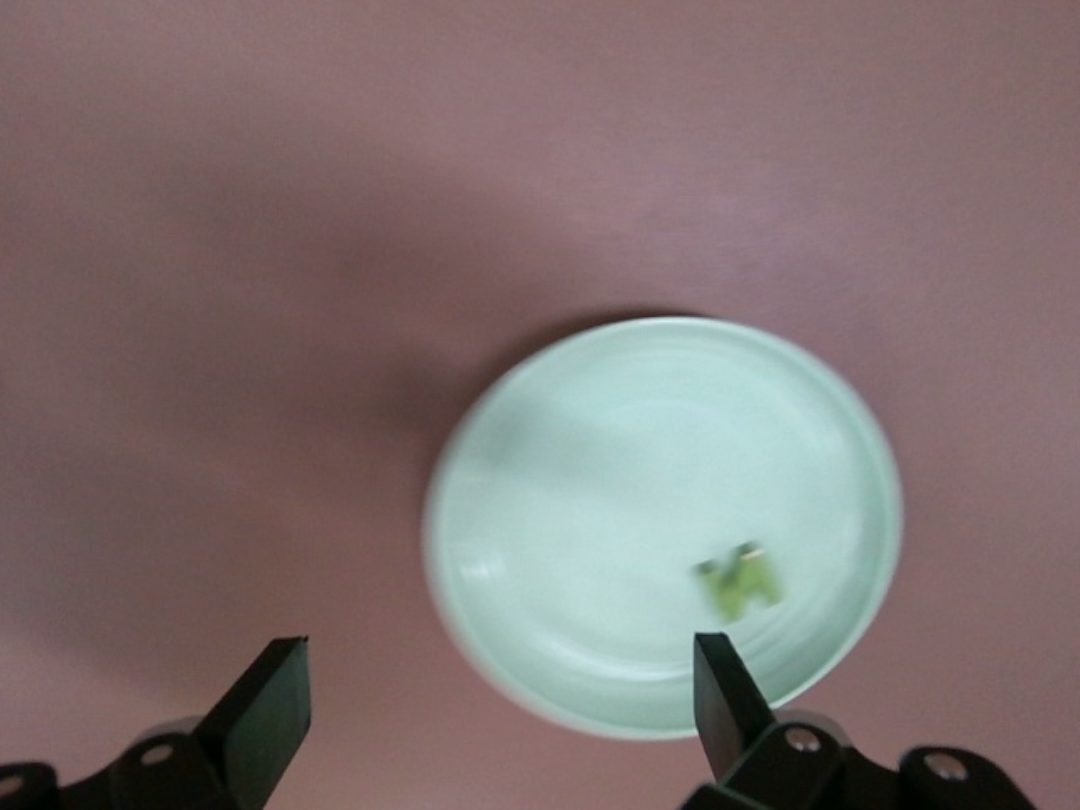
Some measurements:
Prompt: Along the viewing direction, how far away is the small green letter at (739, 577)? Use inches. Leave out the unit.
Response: 11.7

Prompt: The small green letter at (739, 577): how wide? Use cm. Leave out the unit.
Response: 3.5

